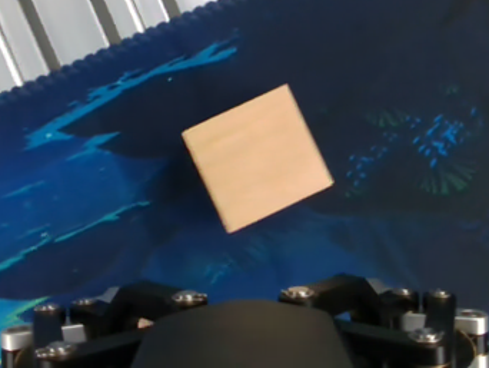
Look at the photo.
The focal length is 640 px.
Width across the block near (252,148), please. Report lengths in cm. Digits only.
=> 6.2
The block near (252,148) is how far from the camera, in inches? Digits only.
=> 13.5
